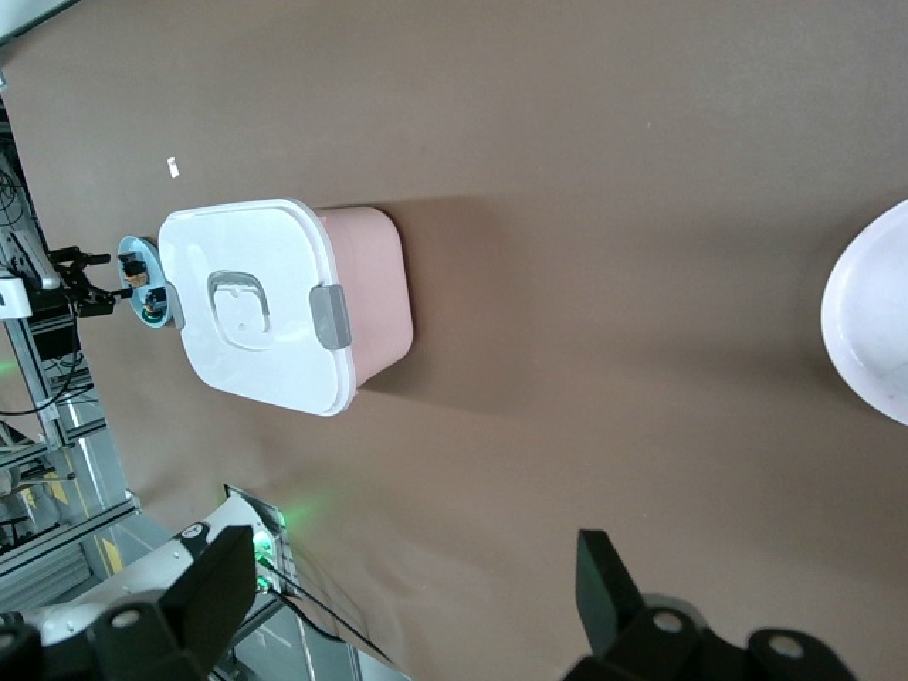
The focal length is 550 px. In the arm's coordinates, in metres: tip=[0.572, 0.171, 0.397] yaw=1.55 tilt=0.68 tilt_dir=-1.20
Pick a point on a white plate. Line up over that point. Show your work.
White plate: at (871, 319)
Where the gripper would land: (720, 276)
Error right in the picture ≈ 0.110 m
Error up in the picture ≈ -0.018 m
Picture right, in the arm's axes = (cos(yaw), sin(yaw)) = (cos(1.55), sin(1.55)) = (0.021, 1.000)
Picture up, in the arm's axes = (-sin(yaw), cos(yaw)) = (-1.000, 0.021)
Move = error right · picture right + error up · picture up = 0.110 · (0.021, 1.000) + (-0.018) · (-1.000, 0.021) = (0.020, 0.110) m
Target = tip + move = (0.572, 0.171) + (0.020, 0.110) = (0.592, 0.281) m
Distance to move = √(0.020² + 0.110²) = 0.112 m
Already lined up (within 0.02 m)? 0.112 ≥ 0.02, so no
